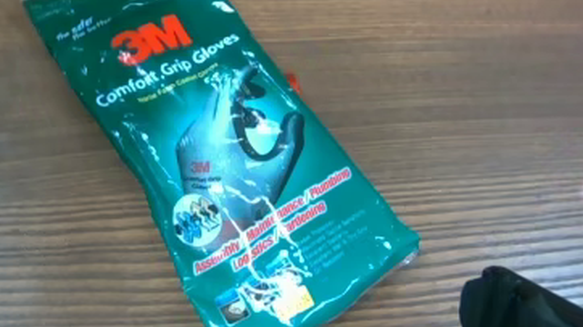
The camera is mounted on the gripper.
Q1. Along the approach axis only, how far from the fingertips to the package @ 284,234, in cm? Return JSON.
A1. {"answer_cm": 17.9}

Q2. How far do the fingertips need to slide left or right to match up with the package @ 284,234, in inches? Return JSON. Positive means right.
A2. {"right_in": 1.4}

